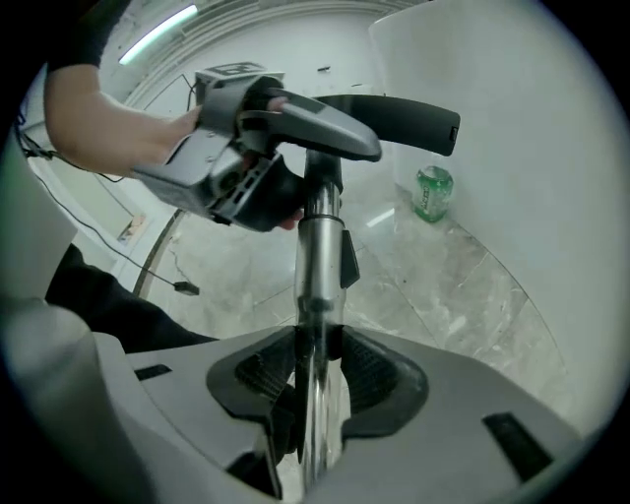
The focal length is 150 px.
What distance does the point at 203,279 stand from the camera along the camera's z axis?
60.6 centimetres

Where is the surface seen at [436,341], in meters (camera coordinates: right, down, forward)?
(0.253, 0.187, 0.241)

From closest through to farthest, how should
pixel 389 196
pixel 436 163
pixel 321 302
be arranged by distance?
pixel 321 302, pixel 436 163, pixel 389 196

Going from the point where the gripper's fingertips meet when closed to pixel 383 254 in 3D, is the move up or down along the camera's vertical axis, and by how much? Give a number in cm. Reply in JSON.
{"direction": "up", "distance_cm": 5.1}

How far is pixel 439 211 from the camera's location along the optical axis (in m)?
0.35

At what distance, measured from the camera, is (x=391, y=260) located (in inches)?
14.98

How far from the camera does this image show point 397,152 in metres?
0.44

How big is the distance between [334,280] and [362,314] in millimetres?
273

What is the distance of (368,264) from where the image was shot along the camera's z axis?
39.7 cm

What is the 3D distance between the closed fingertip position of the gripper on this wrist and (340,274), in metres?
0.04

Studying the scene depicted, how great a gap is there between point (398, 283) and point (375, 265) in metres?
0.08

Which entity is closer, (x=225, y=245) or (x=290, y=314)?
(x=290, y=314)

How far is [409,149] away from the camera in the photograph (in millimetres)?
381

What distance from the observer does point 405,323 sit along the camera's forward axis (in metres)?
0.29

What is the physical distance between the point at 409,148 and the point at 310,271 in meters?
0.54

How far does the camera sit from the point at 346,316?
1.121ft

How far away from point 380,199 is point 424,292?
0.37 metres

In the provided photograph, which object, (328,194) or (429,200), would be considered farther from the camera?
(429,200)

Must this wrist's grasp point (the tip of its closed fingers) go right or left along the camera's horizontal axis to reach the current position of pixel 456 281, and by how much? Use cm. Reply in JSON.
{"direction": "right", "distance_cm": 34.6}

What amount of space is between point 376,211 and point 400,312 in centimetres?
34.4

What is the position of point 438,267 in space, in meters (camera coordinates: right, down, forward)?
(0.309, 0.034, 0.321)

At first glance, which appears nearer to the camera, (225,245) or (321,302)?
(321,302)

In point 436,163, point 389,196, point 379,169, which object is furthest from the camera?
point 379,169

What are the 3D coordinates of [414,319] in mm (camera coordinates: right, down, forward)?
(217, 147, 284)

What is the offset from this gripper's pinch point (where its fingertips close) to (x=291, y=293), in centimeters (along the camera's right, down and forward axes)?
(-7.0, 6.5, 31.9)

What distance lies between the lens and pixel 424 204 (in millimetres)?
368

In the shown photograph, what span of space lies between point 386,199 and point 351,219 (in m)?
0.16
